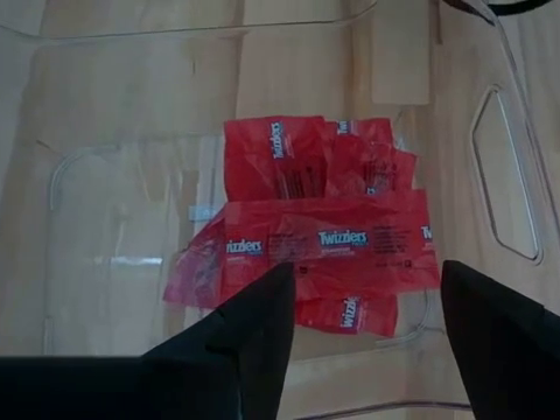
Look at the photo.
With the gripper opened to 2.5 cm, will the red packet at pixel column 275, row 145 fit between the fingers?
No.
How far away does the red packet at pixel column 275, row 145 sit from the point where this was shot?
227 mm.
